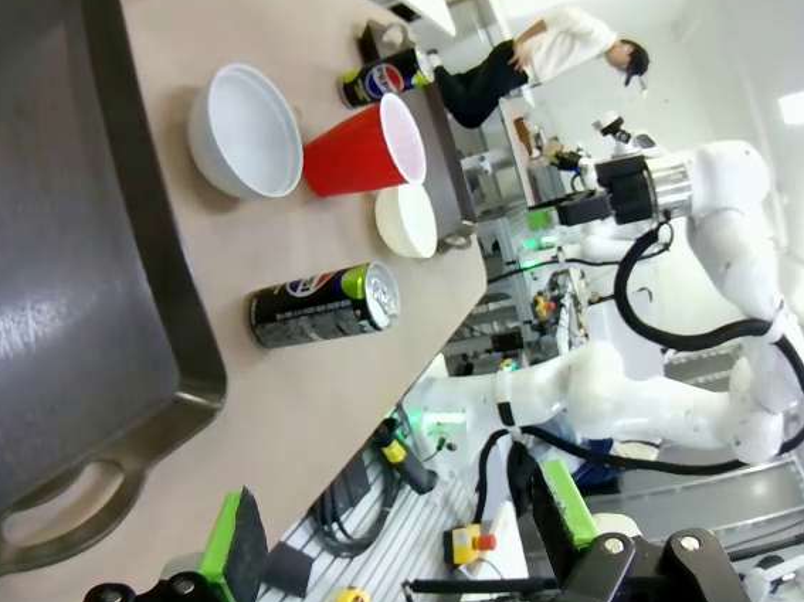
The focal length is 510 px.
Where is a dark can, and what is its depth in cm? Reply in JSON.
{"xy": [355, 301], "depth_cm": 37.4}
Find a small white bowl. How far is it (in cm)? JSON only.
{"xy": [241, 128], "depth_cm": 43.7}
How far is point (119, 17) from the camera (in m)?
0.30
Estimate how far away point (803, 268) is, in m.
2.92
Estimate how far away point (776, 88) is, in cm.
263.4
